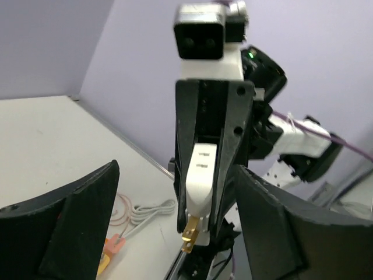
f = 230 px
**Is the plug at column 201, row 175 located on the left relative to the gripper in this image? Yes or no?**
No.

